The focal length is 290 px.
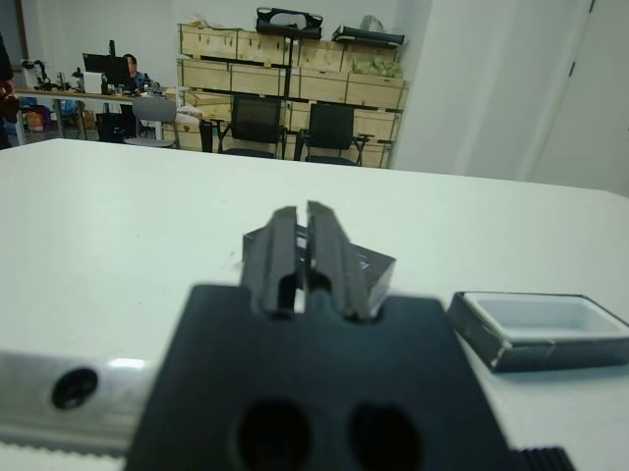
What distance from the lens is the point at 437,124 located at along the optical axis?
2408 mm

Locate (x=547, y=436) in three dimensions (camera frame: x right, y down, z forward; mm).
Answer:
(111, 88, 124)

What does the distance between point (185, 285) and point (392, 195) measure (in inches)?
15.04

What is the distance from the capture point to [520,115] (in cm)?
232.6

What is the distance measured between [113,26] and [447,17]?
3233 mm

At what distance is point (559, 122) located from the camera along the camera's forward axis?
7.334ft

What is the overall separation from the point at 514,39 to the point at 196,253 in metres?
2.985

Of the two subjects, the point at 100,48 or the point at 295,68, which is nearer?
the point at 295,68

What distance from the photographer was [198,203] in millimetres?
357

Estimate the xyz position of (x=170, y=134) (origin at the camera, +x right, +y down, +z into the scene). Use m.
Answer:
(-1.083, -0.876, 2.481)

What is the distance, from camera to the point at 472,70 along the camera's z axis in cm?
224.8

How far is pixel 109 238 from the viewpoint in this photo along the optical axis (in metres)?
0.253

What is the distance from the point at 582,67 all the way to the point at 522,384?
307.9cm

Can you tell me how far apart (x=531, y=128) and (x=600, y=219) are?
2.480 meters

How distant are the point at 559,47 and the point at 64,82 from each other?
4.179 metres

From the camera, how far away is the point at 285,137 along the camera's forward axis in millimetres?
2472

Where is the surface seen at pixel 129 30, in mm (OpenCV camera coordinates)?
(-1770, -2179, 3019)

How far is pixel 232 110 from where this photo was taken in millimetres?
2398

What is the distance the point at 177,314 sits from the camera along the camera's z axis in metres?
0.176

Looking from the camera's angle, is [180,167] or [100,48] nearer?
[180,167]

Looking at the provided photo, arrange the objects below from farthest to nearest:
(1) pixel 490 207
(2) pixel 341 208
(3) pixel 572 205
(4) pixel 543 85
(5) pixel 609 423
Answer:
(4) pixel 543 85, (3) pixel 572 205, (1) pixel 490 207, (2) pixel 341 208, (5) pixel 609 423

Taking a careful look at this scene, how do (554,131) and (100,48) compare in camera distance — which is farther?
(100,48)

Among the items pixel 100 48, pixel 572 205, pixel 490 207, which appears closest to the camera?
pixel 490 207
